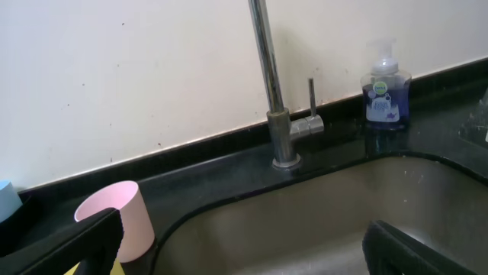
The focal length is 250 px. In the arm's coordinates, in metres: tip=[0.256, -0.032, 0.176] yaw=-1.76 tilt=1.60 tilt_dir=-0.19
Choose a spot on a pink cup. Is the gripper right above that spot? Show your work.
Pink cup: at (136, 222)
Spot straight below the gripper: below the image
Gap right in the image ≈ -0.181 m
Gap up in the image ≈ 0.163 m
Image right, in the arm's axes = (cos(yaw), sin(yaw)) = (cos(-1.76), sin(-1.76)) = (-0.188, -0.982)
Image up, in the arm's axes = (-sin(yaw), cos(yaw)) = (0.982, -0.188)
Move = gap right × image right + gap up × image up = -0.181 × (-0.188, -0.982) + 0.163 × (0.982, -0.188) = (0.194, 0.147) m
Target = tip + move = (0.256, -0.032) + (0.194, 0.147) = (0.450, 0.115) m
Distance to move = √(0.194² + 0.147²) = 0.243 m
Lined up (within 0.02 m)? 0.243 ≥ 0.02, so no
